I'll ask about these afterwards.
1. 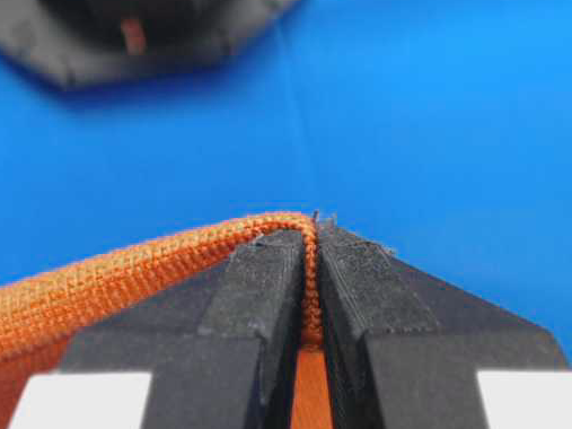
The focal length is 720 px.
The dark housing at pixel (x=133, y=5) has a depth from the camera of 0.353 m.
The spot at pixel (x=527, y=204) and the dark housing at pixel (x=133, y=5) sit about 0.209 m from each other.
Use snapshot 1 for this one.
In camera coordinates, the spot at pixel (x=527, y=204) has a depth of 0.297 m.
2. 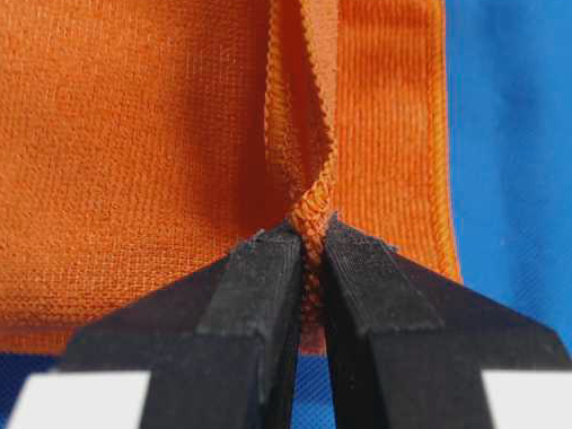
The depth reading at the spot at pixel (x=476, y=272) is 0.209 m.
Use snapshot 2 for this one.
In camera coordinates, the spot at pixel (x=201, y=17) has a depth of 0.201 m.
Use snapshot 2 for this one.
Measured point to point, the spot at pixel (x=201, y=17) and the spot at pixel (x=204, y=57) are 0.012 m apart.
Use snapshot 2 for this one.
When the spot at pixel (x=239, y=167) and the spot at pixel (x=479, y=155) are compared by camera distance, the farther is the spot at pixel (x=479, y=155).
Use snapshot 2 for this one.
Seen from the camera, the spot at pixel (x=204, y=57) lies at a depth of 0.198 m.
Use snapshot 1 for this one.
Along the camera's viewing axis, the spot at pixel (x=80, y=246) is 0.309 m out.
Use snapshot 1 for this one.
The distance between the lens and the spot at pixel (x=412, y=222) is 0.299 m.
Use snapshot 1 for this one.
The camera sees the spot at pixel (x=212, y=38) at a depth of 0.355 m.
